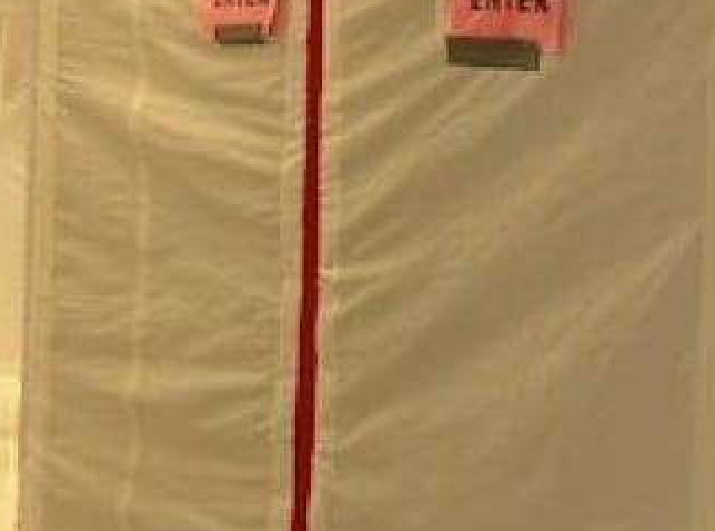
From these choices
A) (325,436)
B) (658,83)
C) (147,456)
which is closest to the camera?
(658,83)

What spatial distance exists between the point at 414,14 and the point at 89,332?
108cm

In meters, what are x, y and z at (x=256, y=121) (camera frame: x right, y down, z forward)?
(-0.14, -0.21, 2.74)

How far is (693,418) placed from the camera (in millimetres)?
1847

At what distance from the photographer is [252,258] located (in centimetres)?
275

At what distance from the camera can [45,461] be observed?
3.34m

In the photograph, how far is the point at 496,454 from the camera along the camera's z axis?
2169 mm

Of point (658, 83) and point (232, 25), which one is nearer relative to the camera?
point (658, 83)

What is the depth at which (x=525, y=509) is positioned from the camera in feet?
6.93

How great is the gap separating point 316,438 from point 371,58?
524 millimetres

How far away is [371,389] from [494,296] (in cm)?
33

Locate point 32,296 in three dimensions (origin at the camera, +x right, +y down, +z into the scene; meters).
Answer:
(-0.57, 0.06, 3.36)

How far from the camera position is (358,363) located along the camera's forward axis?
97.8 inches

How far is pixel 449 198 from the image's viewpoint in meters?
2.27

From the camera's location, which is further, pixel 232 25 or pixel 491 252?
pixel 232 25

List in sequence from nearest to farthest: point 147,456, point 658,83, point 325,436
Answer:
point 658,83
point 325,436
point 147,456

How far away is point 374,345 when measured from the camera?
244 centimetres

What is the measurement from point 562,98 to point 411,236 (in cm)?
38

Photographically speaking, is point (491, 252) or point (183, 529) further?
point (183, 529)

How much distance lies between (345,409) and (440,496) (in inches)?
10.8

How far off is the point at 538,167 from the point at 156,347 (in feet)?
3.52

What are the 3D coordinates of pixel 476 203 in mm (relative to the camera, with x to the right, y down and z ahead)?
(138, -72, 2209)

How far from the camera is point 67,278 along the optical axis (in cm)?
326
